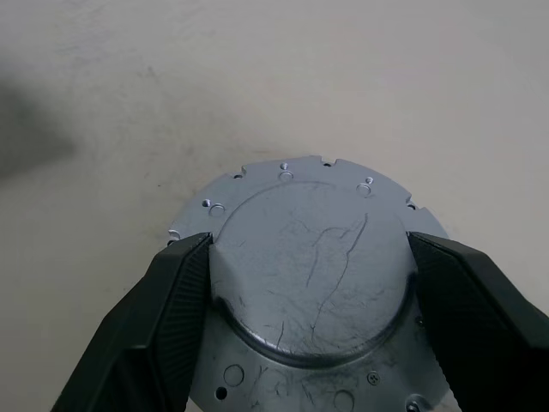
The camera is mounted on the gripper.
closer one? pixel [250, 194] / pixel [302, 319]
pixel [302, 319]

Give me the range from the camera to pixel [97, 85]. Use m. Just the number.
0.172

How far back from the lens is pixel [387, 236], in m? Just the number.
0.096

